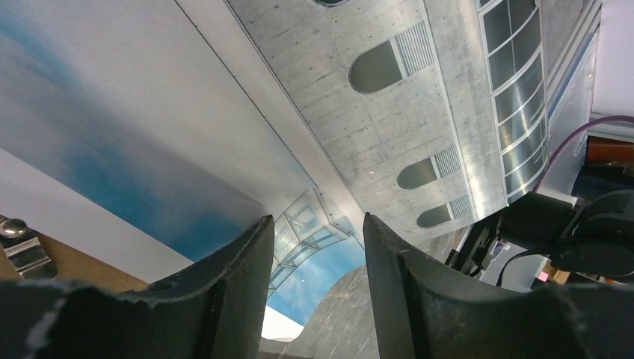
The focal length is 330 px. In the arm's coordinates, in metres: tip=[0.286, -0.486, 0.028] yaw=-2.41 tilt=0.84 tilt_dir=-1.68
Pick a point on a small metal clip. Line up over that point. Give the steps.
Small metal clip: at (34, 265)
Going straight down, the gripper lands at: (298, 209)
Error right in the picture ≈ -0.099 m
Error up in the picture ≈ 0.011 m (measured parallel to the ground, though from here the point appears below the landing spot)
Picture right, in the arm's axes = (cos(yaw), sin(yaw)) = (cos(-2.41), sin(-2.41)) = (-0.744, -0.668)
Picture up, in the arm's axes = (-sin(yaw), cos(yaw)) = (0.668, -0.744)
Move = error right × picture right + error up × picture up = -0.099 × (-0.744, -0.668) + 0.011 × (0.668, -0.744) = (0.081, 0.058) m
Target = tip + move = (0.286, -0.486) + (0.081, 0.058) = (0.367, -0.428) m
Distance to move = √(0.081² + 0.058²) = 0.100 m
Lined up before the move (within 0.02 m)? 0.100 ≥ 0.02, so no
